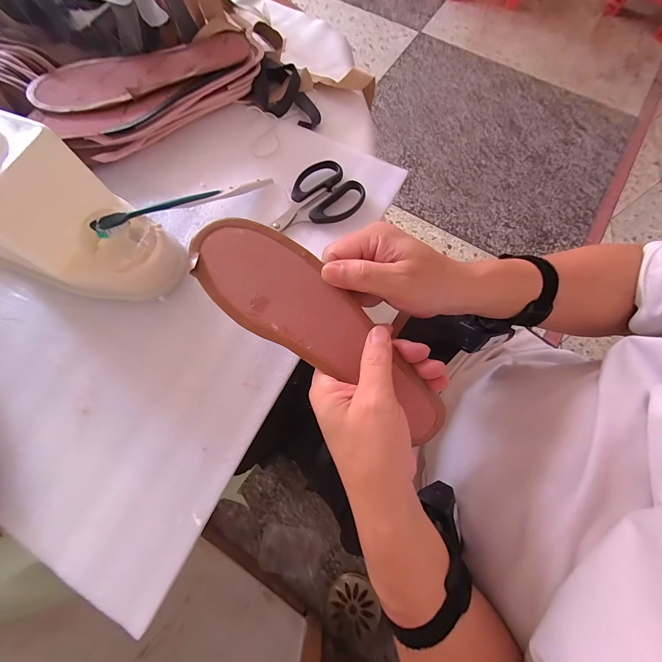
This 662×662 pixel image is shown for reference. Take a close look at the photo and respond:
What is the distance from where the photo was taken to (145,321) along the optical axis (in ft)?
1.003

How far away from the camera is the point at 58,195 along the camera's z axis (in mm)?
262

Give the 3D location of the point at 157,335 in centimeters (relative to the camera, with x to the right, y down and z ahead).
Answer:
(-16.8, 0.5, 30.0)

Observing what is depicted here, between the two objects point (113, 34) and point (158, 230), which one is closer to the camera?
point (158, 230)

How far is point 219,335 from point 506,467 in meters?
0.290

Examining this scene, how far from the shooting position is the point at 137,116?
350 mm

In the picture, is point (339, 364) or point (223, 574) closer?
point (339, 364)

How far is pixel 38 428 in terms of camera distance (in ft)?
0.924

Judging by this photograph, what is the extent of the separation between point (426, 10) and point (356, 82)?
1.782 m

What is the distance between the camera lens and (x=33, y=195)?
0.249 m

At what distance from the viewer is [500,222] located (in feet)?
3.861

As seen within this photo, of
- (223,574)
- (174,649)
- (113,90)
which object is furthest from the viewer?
(223,574)

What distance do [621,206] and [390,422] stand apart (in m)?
1.558

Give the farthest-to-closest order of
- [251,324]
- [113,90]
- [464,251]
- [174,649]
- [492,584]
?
[464,251], [174,649], [113,90], [492,584], [251,324]

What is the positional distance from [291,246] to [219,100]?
0.290 meters

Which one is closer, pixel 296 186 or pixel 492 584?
pixel 492 584

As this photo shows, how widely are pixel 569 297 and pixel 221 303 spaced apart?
1.048 ft

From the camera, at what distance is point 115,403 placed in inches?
11.20

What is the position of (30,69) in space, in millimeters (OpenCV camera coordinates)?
(-347, -302, 358)

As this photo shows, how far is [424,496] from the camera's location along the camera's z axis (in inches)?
11.71

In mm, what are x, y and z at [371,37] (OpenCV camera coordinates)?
(188, -1363, 1439)

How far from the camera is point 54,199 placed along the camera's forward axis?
26.0 cm

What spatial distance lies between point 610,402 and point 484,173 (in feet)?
4.110
